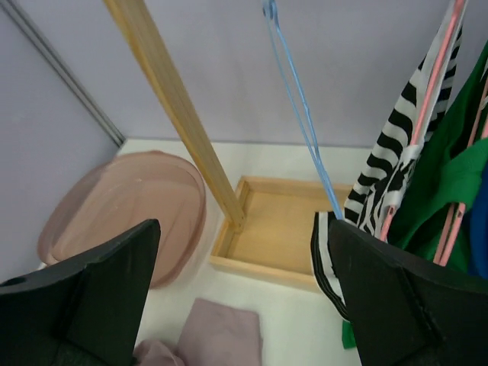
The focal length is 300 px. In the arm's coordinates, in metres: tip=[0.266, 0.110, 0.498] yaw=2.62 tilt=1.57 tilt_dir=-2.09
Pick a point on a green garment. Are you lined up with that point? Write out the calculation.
Green garment: at (446, 177)
Going straight down, the gripper lands: below the picture
Gap right in the picture ≈ 0.153 m
Gap up in the picture ≈ 0.093 m
Picture right, in the arm's axes = (cos(yaw), sin(yaw)) = (cos(2.62), sin(2.62)) = (-0.867, 0.498)
Picture up, in the arm's axes = (-sin(yaw), cos(yaw)) = (-0.498, -0.867)
Move = gap right × picture right + gap up × picture up = 0.153 × (-0.867, 0.498) + 0.093 × (-0.498, -0.867) = (-0.179, -0.004) m
Target = tip + move = (0.266, 0.110) + (-0.179, -0.004) = (0.087, 0.106) m
Length of the move = √((-0.179)² + (-0.004)²) = 0.179 m
Lined up (within 0.02 m)? 0.179 ≥ 0.02, so no
